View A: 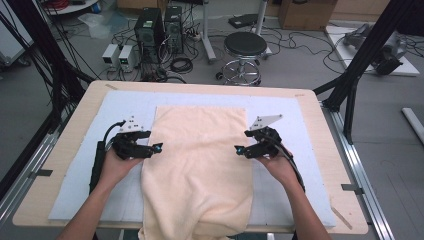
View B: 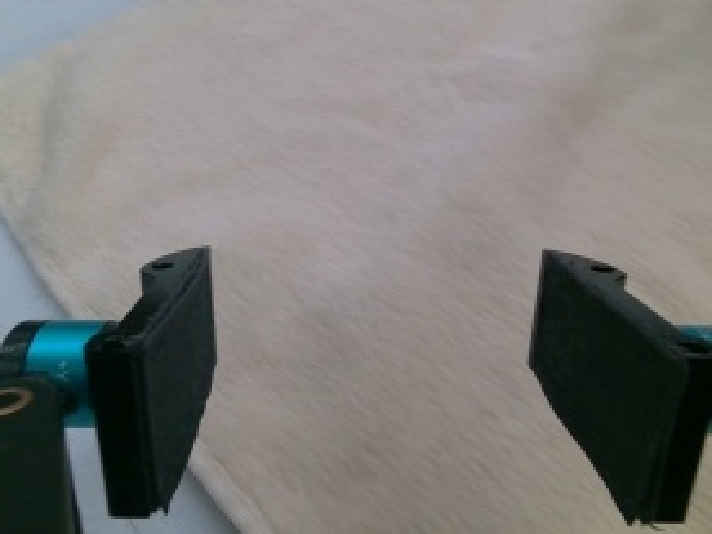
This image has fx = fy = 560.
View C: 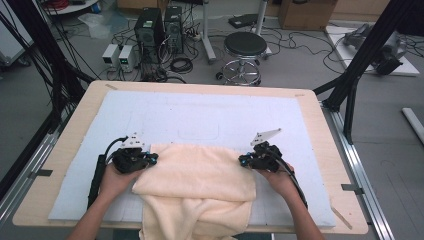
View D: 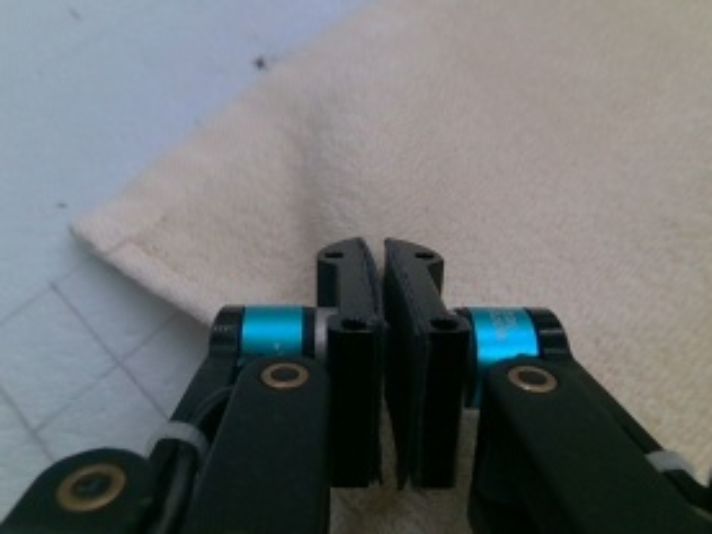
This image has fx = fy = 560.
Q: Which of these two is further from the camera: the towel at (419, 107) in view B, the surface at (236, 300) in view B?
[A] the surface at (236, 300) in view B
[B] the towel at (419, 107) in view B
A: [B]
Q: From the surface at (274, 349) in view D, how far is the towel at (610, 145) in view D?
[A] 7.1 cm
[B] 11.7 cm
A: [B]
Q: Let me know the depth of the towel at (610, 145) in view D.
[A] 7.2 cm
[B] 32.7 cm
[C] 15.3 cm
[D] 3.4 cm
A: [C]
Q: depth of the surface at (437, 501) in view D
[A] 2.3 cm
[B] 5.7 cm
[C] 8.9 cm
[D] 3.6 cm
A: [C]
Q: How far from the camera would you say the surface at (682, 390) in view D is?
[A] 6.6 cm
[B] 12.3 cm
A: [B]
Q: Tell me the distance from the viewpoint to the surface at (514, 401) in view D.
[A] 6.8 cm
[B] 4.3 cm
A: [A]
